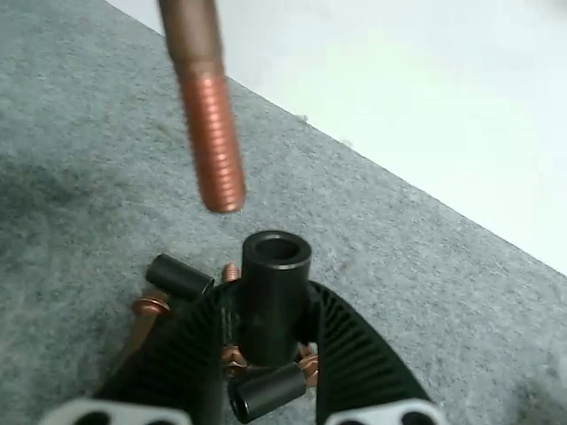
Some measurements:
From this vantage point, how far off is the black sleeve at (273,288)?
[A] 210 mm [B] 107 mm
B
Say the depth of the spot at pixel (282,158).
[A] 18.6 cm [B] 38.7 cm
B
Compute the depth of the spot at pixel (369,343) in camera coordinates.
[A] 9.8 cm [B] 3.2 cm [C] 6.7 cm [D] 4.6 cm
A
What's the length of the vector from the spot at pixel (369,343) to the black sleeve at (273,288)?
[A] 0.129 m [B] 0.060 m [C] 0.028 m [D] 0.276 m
C
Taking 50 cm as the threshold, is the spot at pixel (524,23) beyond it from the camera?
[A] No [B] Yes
A
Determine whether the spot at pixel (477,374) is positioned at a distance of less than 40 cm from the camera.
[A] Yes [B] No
A
